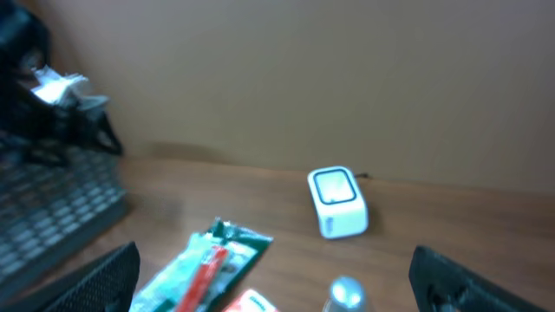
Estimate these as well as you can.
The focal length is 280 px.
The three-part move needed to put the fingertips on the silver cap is 6.5 cm right, 14.6 cm down and 10.5 cm forward.
